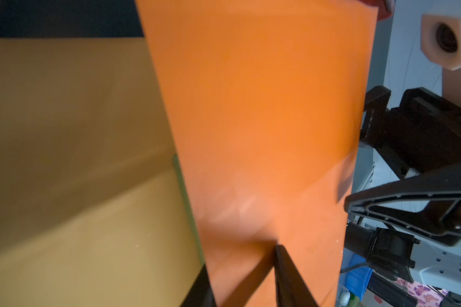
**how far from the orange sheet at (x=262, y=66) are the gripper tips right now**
87 millimetres

